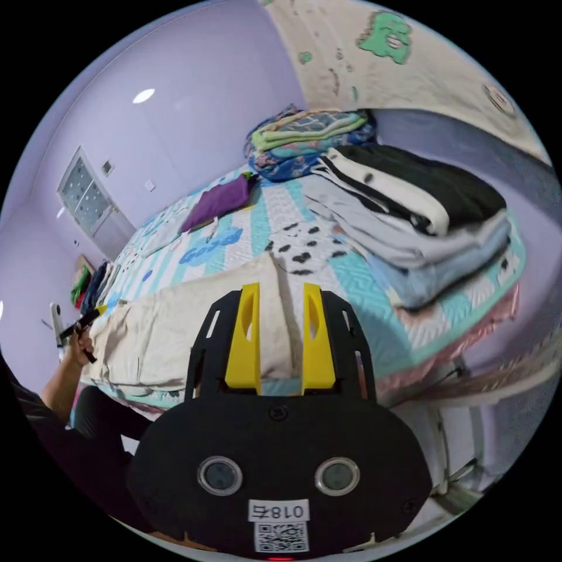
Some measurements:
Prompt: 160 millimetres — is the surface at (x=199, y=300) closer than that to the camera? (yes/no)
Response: No

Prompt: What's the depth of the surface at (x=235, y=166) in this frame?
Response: 1110 millimetres

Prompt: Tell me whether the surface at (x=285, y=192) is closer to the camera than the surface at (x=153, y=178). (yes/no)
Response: Yes

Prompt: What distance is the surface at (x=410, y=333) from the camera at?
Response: 153 millimetres

